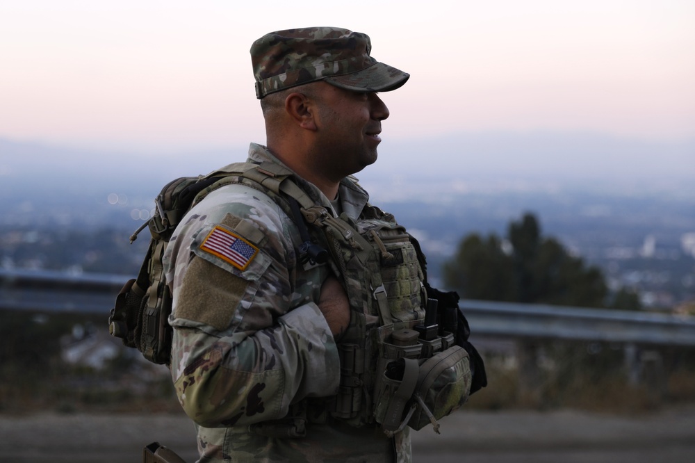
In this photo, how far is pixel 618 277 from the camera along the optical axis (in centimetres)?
2805

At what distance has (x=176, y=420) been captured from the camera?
17.9 feet

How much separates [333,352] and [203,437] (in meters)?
0.58

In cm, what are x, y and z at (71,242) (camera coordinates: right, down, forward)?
(-512, 20, 1308)

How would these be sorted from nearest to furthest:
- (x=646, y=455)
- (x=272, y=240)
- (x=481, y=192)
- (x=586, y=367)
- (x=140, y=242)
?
(x=272, y=240)
(x=646, y=455)
(x=586, y=367)
(x=140, y=242)
(x=481, y=192)

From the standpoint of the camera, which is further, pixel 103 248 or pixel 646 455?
pixel 103 248

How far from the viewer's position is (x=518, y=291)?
51.2ft

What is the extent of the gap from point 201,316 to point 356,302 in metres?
0.46

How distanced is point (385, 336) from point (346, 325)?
123mm

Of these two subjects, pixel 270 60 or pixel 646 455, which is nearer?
pixel 270 60

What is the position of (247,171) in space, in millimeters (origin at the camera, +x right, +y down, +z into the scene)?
(-300, -181, 2115)

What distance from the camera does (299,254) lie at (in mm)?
1994

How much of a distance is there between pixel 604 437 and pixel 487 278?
999 cm

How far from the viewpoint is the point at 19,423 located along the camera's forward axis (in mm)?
5172

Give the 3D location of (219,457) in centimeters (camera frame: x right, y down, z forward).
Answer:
(-38, 67, 210)

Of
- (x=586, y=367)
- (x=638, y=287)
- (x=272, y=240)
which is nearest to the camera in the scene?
(x=272, y=240)

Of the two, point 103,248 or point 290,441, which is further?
point 103,248

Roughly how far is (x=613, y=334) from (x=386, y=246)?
4827 mm

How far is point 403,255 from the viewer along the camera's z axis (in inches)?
87.6

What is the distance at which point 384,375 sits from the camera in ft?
6.61

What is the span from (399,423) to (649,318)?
206 inches

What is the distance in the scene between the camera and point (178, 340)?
6.12 feet

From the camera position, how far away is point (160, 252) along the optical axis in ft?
7.16
